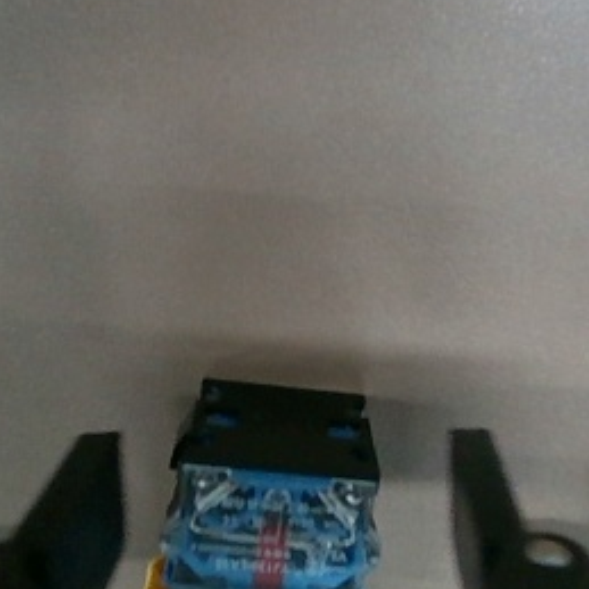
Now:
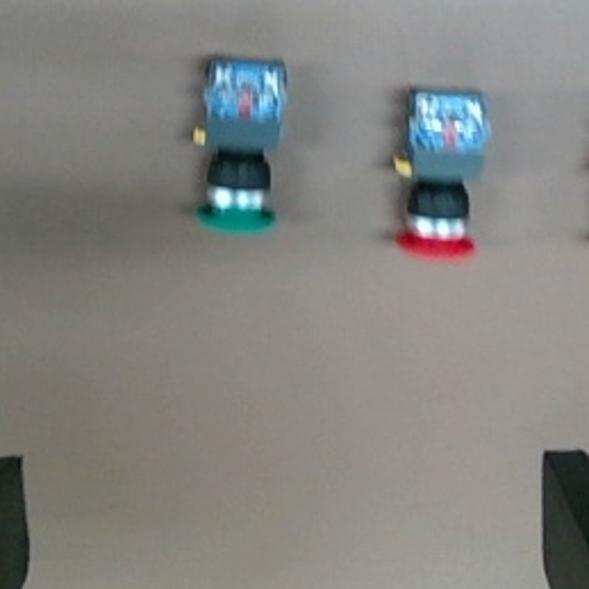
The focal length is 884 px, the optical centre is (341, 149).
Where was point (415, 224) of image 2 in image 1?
out of view
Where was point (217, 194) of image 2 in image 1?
out of view
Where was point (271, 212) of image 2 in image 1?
out of view
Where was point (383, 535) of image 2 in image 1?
out of view
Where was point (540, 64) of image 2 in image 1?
out of view
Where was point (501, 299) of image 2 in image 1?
out of view
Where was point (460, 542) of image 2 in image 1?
out of view
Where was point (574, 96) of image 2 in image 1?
out of view
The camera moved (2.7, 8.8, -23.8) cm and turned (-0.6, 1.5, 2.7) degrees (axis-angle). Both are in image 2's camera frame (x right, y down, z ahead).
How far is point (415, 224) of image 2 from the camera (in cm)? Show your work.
Match in image 1: out of view, so can't triangulate
Depth by eye ~ 40.8 cm
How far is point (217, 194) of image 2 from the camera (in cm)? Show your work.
Match in image 1: out of view, so can't triangulate
Depth by eye ~ 39.8 cm
